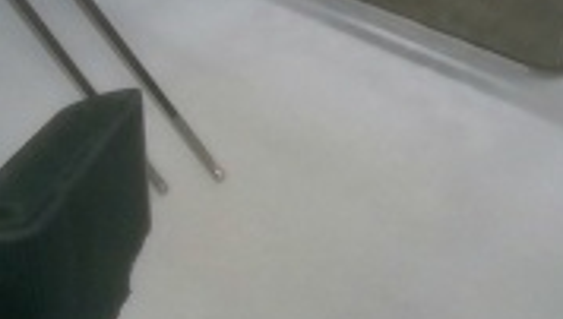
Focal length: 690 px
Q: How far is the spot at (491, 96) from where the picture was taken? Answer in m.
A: 0.279 metres
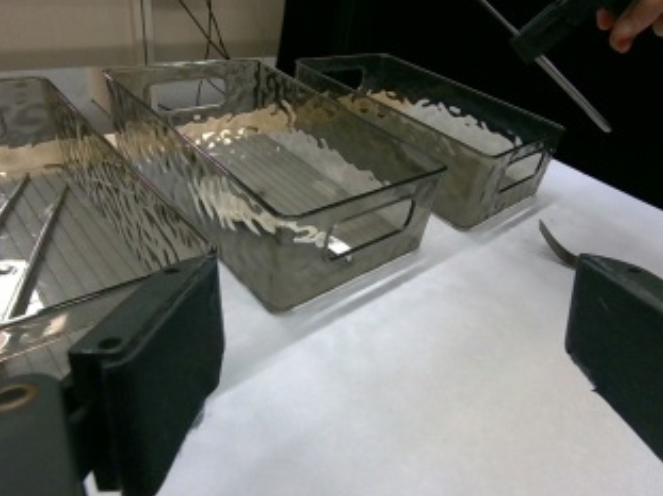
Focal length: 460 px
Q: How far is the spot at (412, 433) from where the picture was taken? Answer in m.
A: 0.247 metres
